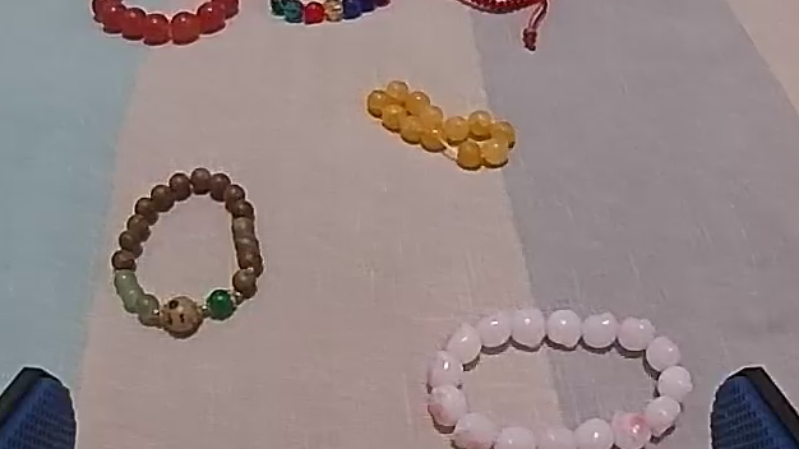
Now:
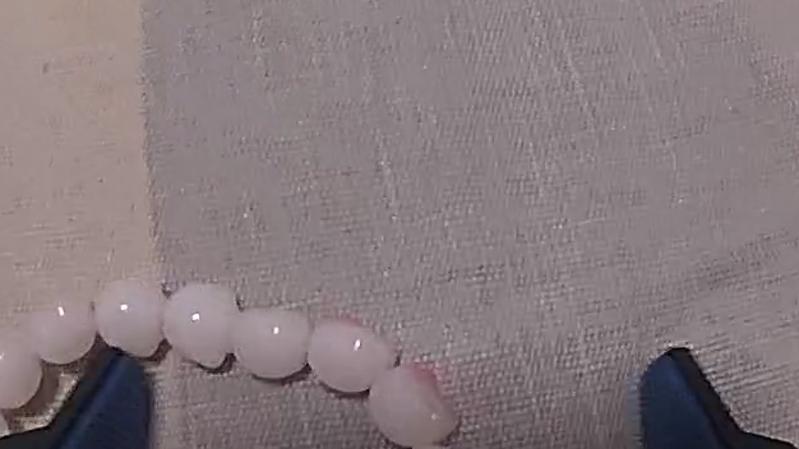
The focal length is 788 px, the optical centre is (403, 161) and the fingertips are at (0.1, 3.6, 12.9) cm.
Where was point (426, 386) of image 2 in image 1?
[673, 344]
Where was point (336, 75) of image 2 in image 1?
[604, 223]
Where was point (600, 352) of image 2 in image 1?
[729, 344]
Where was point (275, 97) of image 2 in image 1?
[578, 230]
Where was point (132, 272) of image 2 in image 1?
[523, 302]
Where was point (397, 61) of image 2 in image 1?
[630, 222]
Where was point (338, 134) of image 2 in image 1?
[610, 248]
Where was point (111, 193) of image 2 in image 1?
[504, 266]
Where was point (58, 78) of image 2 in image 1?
[463, 212]
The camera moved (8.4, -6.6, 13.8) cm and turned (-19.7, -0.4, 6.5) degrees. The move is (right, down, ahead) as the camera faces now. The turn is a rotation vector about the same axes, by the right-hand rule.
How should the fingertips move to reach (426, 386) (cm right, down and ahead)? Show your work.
Match in image 1: (673, 344)
Lens distortion: large, but it mostly cancels out here
With the camera's turn undone = (673, 344) rotated by (19.7, 0.4, -6.5) degrees = (679, 38)
Shift in y = 38 − 386 = -348 px
Pixels from centre = 38 − 161 = -123 px
Depth = (focal length × move down − pixels from centre × move ahead) ÷ shift = (788 × (-6.6) − (-123) × 13.8) ÷ (-348) = (-5200.8 − (-1697.4)) ÷ (-348) = -3503.4 ÷ (-348) = 10.1 cm
Right of the camera = (x − centre x) × depth ÷ focal length = (426 − 403) × 10.1 ÷ 788 = 0.3 cm
Down from the camera = (y − centre y) × depth ÷ focal length = (386 − 161) × 10.1 ÷ 788 = 2.9 cm
From the fingertips = (right, down, depth) − fingertips = (0.3, 2.9, 10.1) − (0.1, 3.6, 12.9) = (0.2, -0.7, -2.8) cm
Between the fingers? maybe
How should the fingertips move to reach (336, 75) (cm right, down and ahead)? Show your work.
Match in image 1: (604, 223)
Lens distortion: small
With the camera's turn undone = (604, 223) rotated by (19.7, 0.4, -6.5) degrees = (608, -78)
Shift in x = 608 − 336 = 272 px
Pixels from centre = 608 − 403 = 205 px
Depth = (focal length × move right − pixels from centre × move ahead) ÷ shift = (788 × 8.4 − 205 × 13.8) ÷ 272 = (6619.2 − 2829) ÷ 272 = 3790.2 ÷ 272 = 13.9 cm
Right of the camera = (x − centre x) × depth ÷ focal length = (336 − 403) × 13.9 ÷ 788 = -1.2 cm
Down from the camera = (y − centre y) × depth ÷ focal length = (75 − 161) × 13.9 ÷ 788 = -1.5 cm
From the fingertips = (right, down, depth) − fingertips = (-1.2, -1.5, 13.9) − (0.1, 3.6, 12.9) = (-1.3, -5.1, 1.0) cm
Between the fingers? no
